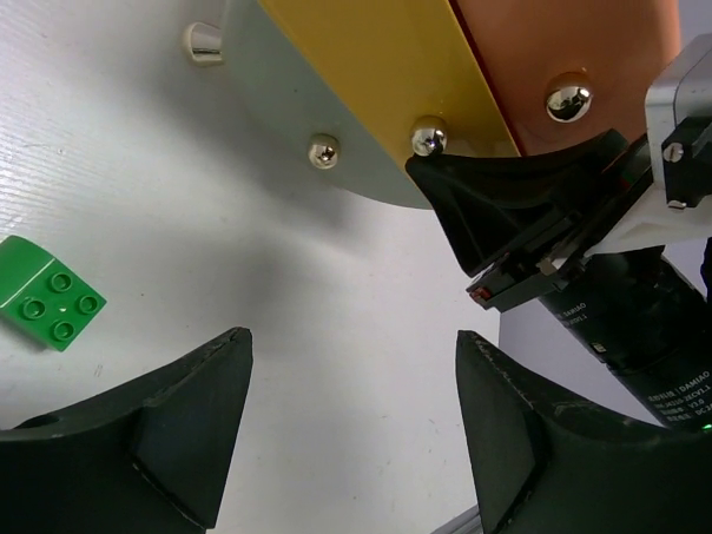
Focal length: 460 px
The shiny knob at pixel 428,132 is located 15 centimetres from the end effector's fingertips.
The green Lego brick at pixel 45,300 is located 15 centimetres from the end effector's fingertips.
